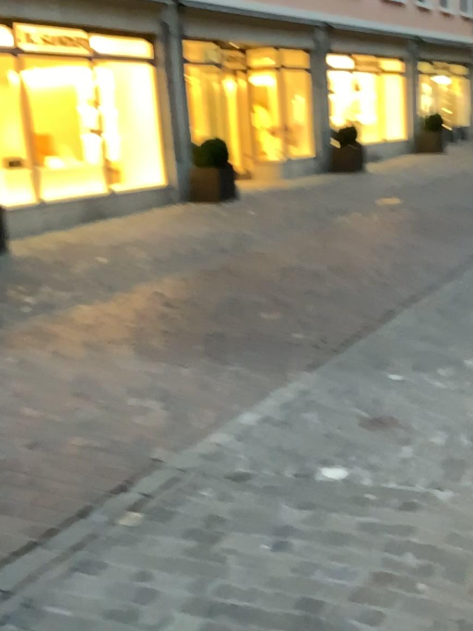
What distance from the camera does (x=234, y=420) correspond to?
397 cm

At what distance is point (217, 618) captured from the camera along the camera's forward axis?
7.83 ft

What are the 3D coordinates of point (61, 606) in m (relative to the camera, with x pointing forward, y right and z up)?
(2.55, -0.51, -0.84)

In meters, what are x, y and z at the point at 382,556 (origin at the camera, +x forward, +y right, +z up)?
(2.62, 0.44, -0.73)

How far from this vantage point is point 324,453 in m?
3.48

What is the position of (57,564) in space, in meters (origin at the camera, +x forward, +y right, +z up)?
(2.81, -0.57, -0.79)

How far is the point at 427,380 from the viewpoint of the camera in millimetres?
4229

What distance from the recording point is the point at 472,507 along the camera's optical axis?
2857mm

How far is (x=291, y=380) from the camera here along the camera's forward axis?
14.7 ft

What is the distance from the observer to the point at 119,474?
11.4 feet

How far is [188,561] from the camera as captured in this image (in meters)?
2.74

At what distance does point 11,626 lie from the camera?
2.48 meters
